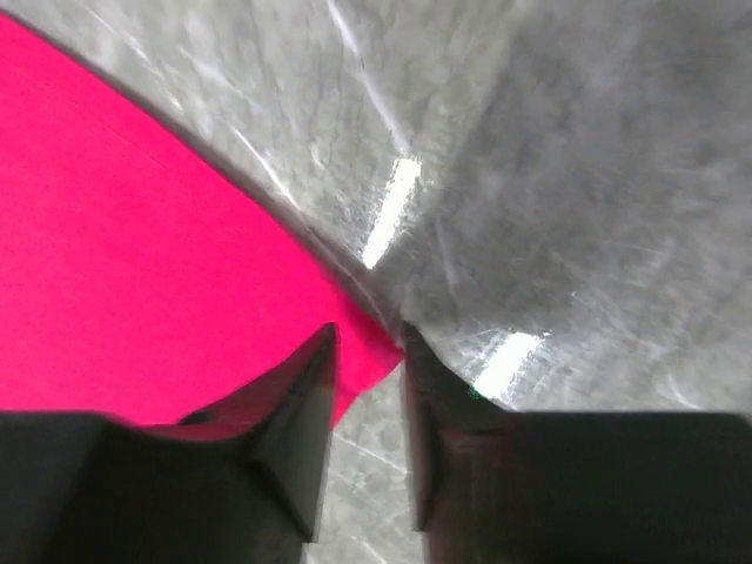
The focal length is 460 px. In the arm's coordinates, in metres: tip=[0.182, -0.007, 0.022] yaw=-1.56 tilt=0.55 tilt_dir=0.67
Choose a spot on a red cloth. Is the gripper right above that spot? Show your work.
Red cloth: pixel (155, 290)
Going straight down, the gripper lands at: (384, 318)
Error right in the image ~ -0.101 m
Error up in the image ~ -0.006 m (measured parallel to the ground, though from here the point appears above the landing spot)
Image right, in the arm's axes = (cos(yaw), sin(yaw)) = (cos(-1.56), sin(-1.56)) = (0.011, -1.000)
Image up, in the arm's axes = (-sin(yaw), cos(yaw)) = (1.000, 0.011)
Move = error right * image right + error up * image up = -0.101 * (0.011, -1.000) + (-0.006) * (1.000, 0.011) = (-0.007, 0.101) m
Goal = tip + move = (0.182, -0.007) + (-0.007, 0.101) = (0.175, 0.094) m
Length of the move = sqrt((-0.007)**2 + 0.101**2) = 0.101 m
Lined up (within 0.02 m)? 0.101 >= 0.02, so no
